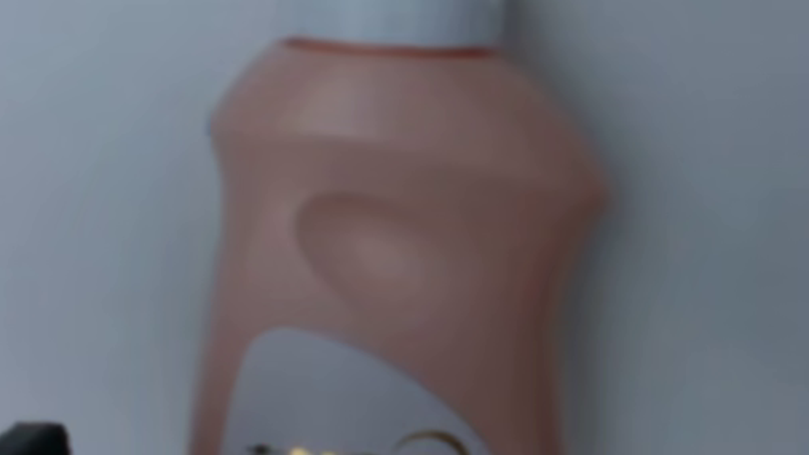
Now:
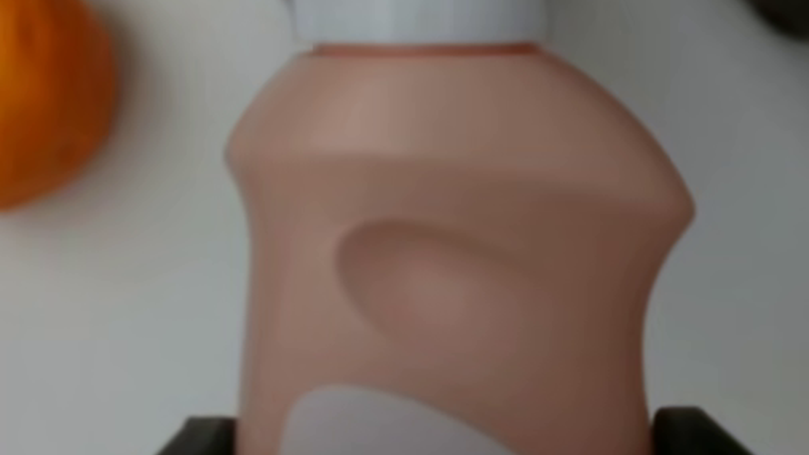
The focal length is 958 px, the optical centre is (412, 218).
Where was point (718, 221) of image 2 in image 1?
out of view
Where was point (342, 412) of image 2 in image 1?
moved
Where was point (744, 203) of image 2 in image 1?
out of view
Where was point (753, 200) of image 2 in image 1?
out of view
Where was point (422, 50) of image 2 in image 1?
moved
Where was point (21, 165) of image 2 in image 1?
out of view
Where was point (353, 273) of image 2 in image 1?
moved
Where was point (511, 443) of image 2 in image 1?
moved
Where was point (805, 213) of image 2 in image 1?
out of view
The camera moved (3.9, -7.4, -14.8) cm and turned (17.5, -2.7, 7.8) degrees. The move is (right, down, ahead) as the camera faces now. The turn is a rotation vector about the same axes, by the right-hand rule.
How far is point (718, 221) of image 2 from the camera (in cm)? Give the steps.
In image 1: out of view, so can't triangulate
Depth ≈ 28.8 cm
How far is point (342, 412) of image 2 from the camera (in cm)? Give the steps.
In image 1: it moved, so can't triangulate
Depth ≈ 9.2 cm
